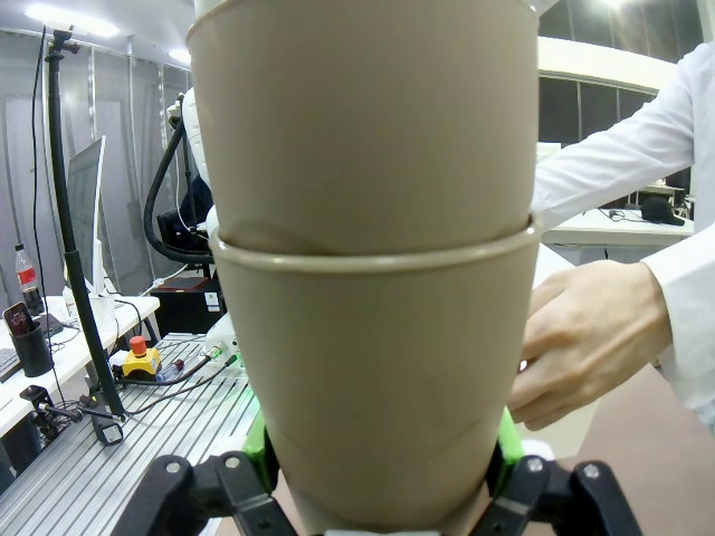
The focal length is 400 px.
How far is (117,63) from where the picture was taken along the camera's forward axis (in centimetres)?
287.2

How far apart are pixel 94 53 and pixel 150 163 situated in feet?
4.512

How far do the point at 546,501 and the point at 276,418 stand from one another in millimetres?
73

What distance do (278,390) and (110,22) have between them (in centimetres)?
393.5

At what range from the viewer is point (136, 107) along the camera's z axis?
330.5cm

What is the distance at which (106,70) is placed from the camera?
2741mm

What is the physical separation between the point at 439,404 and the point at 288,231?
0.044 m

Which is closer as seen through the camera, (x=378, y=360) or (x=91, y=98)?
(x=378, y=360)

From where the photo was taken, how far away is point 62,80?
2.243 meters

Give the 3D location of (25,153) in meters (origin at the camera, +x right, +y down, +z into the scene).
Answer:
(-2.466, -0.949, 2.109)

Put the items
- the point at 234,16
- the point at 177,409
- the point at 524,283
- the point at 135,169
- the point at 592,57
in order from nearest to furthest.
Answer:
the point at 234,16
the point at 524,283
the point at 177,409
the point at 135,169
the point at 592,57

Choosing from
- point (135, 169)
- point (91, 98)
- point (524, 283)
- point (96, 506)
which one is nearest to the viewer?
point (524, 283)

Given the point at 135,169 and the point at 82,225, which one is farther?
the point at 135,169

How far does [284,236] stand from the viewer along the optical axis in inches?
2.54

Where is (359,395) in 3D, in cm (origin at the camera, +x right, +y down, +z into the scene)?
(0.0, 2.1, 7.2)

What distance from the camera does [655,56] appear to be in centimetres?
450.4

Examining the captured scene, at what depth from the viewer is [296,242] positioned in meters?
0.064

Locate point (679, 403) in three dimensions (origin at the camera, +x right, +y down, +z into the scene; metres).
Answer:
(0.470, 0.179, 0.426)

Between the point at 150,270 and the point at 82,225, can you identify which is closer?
the point at 82,225

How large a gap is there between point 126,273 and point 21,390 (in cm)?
317.1

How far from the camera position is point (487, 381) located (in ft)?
0.257

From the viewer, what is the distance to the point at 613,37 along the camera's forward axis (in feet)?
14.934

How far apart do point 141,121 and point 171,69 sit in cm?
88.4
